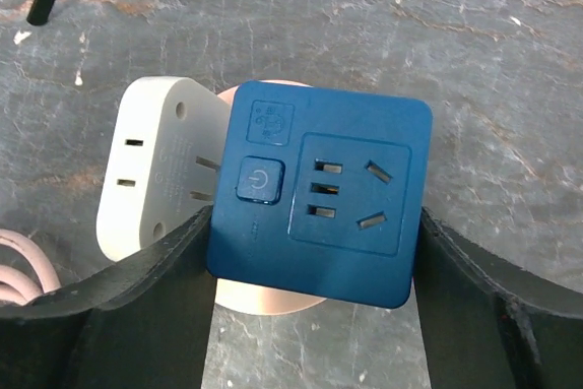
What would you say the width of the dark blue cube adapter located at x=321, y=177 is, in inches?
roughly 2.3 in
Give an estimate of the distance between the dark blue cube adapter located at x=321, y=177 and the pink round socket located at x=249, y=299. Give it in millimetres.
Roughly 83 mm in a straight line.
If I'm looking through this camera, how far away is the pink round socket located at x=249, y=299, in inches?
The camera is 7.1 in from the pink round socket located at x=249, y=299.
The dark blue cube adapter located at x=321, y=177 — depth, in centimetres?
I'd say 12.4 cm.
